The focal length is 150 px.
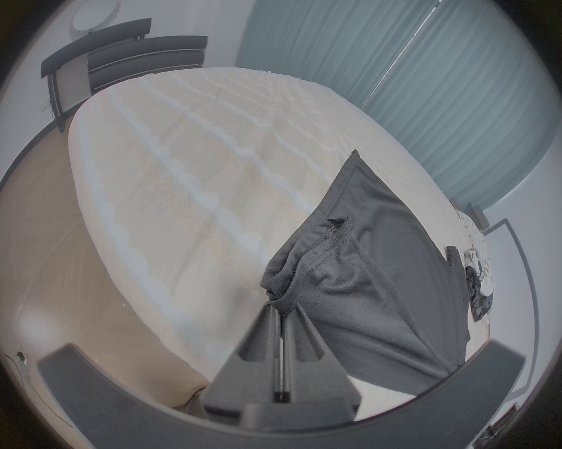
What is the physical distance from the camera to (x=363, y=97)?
1046 millimetres

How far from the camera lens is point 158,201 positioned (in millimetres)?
105

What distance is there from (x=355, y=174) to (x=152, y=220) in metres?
0.259

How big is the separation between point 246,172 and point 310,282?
0.408 ft

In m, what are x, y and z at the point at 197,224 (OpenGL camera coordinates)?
(-0.065, 0.000, -0.109)

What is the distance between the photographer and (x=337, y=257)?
5.35 inches

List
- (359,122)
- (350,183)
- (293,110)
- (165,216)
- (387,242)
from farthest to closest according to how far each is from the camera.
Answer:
(359,122), (293,110), (350,183), (387,242), (165,216)

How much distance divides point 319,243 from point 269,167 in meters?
0.105

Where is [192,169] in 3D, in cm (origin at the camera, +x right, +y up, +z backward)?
(-8.7, 5.4, -13.2)

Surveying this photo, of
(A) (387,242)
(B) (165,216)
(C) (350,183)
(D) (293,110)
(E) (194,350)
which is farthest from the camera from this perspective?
(D) (293,110)

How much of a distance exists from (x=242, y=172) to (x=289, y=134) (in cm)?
13.5

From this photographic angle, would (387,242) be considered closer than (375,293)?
No

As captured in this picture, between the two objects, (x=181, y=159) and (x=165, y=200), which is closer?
(x=165, y=200)

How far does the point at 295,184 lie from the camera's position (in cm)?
17.5

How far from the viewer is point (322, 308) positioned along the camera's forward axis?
0.110 m

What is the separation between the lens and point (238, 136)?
0.181 meters

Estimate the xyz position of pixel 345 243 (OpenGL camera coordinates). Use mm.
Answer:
(65, -19, -145)

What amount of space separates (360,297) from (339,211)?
0.311 feet

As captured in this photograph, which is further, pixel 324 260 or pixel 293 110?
pixel 293 110

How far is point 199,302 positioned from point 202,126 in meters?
0.207

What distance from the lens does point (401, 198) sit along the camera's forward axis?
29.2 cm

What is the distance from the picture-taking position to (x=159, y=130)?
0.140 metres

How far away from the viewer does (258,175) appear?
0.521 feet
